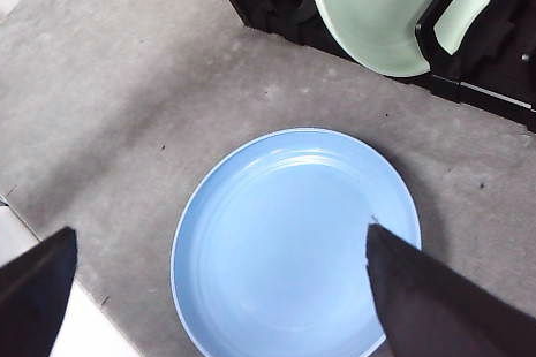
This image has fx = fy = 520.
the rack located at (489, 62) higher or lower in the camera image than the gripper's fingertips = higher
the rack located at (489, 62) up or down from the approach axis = down
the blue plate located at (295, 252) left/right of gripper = right
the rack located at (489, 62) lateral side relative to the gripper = right
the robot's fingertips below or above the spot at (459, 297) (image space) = above
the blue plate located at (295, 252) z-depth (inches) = 16.0
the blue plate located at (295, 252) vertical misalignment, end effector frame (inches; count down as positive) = 6.8
